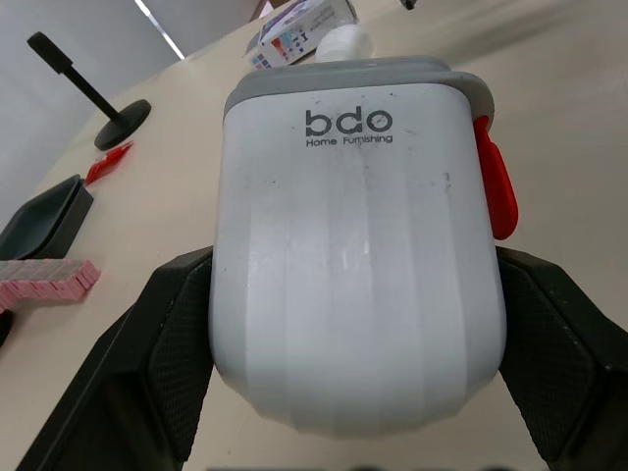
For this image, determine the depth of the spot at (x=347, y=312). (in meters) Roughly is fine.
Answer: 0.07 m
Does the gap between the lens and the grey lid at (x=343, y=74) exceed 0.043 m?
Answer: Yes
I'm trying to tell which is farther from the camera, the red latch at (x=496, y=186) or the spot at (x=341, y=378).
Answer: The red latch at (x=496, y=186)
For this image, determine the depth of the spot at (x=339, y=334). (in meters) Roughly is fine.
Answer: 0.07 m
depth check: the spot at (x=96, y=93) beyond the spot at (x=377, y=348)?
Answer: Yes
